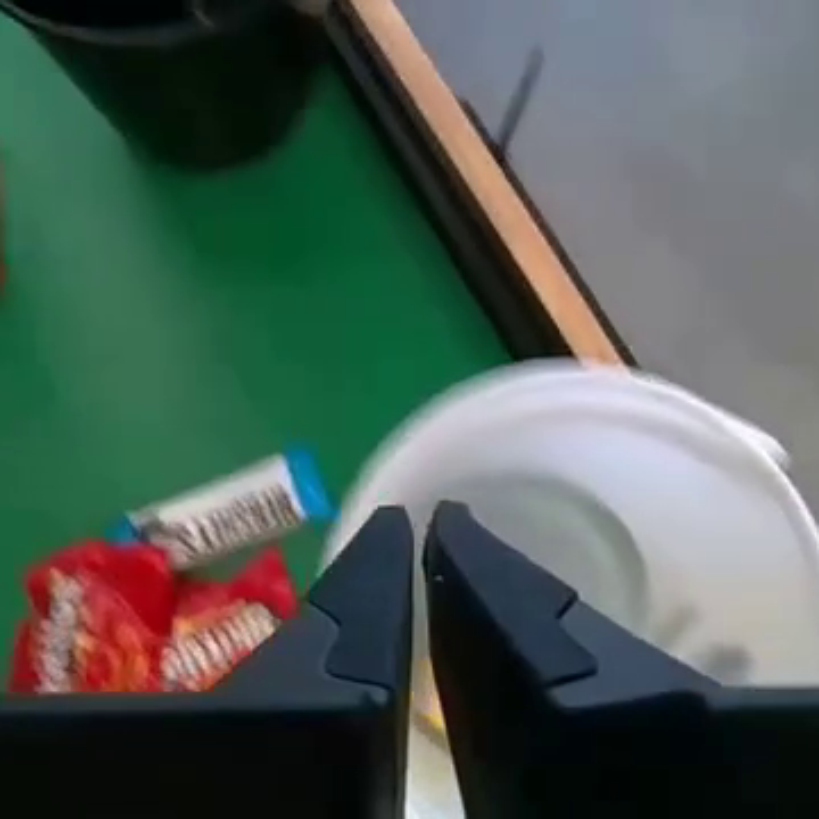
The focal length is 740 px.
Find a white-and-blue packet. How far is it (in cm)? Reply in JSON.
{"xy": [224, 508], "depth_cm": 32.5}
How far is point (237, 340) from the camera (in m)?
0.350
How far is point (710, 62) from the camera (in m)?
1.369
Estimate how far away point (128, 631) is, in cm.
30.7
